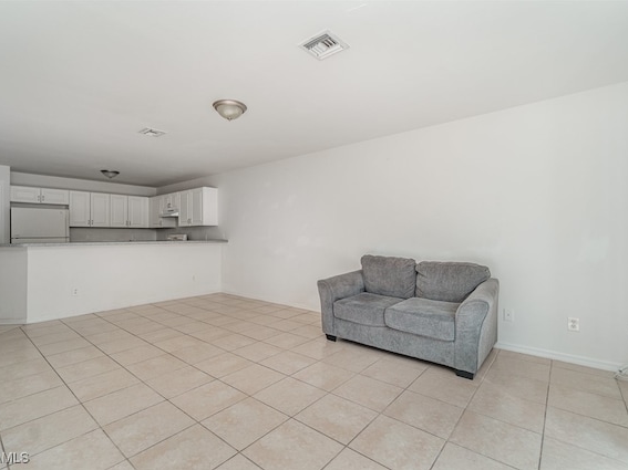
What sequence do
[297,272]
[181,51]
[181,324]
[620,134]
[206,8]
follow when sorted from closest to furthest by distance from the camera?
[206,8] < [181,51] < [620,134] < [181,324] < [297,272]

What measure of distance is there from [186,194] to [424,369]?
543 centimetres

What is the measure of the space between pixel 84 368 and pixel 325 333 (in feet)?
7.32

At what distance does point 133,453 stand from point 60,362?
68.9 inches

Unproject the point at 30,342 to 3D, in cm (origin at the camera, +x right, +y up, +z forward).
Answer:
(-302, -114, 322)

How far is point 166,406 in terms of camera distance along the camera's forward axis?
79.8 inches

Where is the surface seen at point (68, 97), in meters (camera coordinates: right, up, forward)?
(-2.14, 1.19, 2.64)

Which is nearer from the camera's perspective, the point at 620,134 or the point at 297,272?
the point at 620,134

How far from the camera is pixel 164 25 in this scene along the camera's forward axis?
1754mm

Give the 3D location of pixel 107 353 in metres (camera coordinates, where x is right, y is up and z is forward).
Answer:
(-1.98, -1.14, 2.93)

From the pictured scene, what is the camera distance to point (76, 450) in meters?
1.60

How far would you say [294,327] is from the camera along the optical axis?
3.76 metres

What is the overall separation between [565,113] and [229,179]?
4.88m

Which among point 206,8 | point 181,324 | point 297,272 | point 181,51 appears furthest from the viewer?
point 297,272

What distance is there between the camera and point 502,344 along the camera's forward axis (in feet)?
10.1

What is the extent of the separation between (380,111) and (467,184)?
1189 millimetres

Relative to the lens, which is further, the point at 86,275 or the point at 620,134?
the point at 86,275

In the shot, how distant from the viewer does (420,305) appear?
2.89 m

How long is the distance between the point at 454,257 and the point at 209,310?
3.46m

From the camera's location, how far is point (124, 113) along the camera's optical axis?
3.01m

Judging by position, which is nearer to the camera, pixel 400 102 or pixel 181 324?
pixel 400 102

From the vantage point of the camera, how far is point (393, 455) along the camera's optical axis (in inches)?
63.3

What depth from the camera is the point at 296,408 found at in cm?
202
